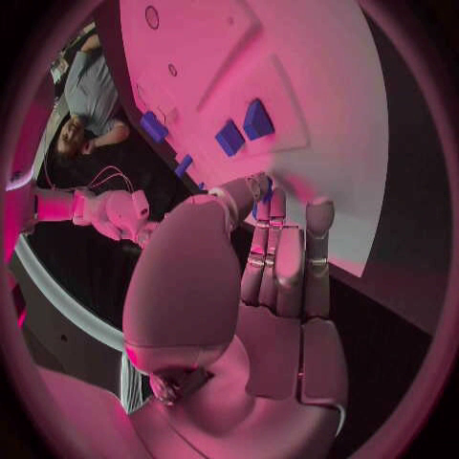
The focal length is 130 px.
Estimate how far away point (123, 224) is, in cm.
25.8
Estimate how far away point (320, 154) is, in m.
0.072
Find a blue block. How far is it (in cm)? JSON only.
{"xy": [229, 139], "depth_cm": 10.3}
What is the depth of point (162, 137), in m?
0.232
